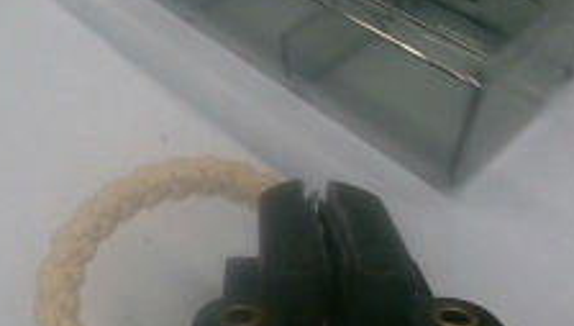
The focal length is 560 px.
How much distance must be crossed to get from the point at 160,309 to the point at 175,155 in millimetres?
51

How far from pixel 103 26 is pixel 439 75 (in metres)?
0.138

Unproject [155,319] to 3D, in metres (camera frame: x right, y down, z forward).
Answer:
(-0.033, 0.039, 0.135)

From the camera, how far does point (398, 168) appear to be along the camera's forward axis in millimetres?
165

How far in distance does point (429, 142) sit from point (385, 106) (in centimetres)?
1.5

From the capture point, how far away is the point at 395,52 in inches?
5.37

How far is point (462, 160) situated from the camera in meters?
0.146

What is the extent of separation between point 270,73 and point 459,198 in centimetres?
7.4

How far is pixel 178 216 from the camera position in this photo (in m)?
0.155

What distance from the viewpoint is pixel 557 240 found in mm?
146

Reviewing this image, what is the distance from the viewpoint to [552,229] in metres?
0.149

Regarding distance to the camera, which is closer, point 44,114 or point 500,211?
point 500,211

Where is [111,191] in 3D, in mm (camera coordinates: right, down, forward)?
(-51, 8, 159)

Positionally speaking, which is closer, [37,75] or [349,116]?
[349,116]

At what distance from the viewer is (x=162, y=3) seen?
8.56 inches

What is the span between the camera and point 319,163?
0.167m

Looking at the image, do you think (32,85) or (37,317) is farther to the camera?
(32,85)
